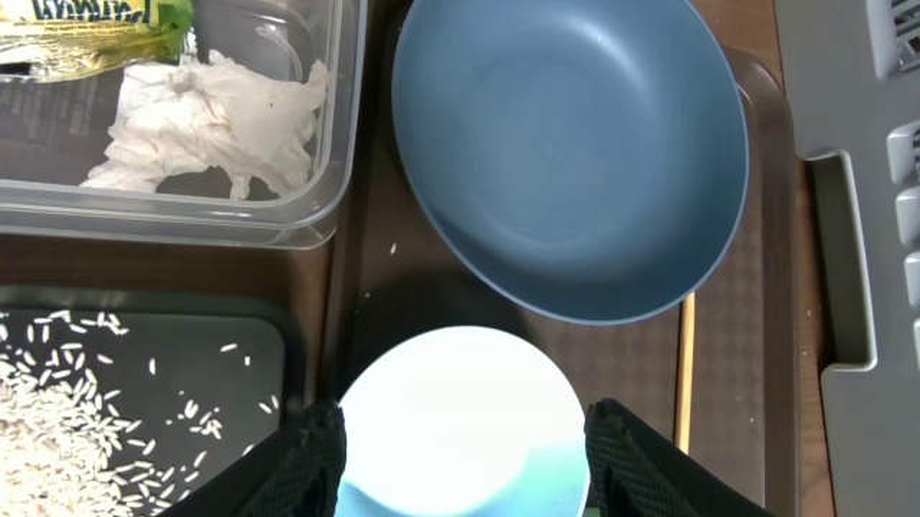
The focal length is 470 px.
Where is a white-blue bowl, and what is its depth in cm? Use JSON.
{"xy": [460, 402], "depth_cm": 23.7}
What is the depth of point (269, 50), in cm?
22.6
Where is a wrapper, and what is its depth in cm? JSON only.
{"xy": [86, 22], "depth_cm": 18.1}
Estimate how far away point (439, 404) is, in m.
0.234
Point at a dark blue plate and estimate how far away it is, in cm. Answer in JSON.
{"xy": [568, 150], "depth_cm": 27.7}
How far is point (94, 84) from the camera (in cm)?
19.7
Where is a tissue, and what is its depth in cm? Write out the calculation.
Position in the image: (217, 121)
Opposite edges: (202, 171), (213, 51)
Size in pixels = √((213 - 202)² + (171 - 51)²) = 121 px
Physical size ≈ 4.9 cm
Distance = focal length × physical size / size in pixels = 470 × 4.9 / 121 = 19.0 cm
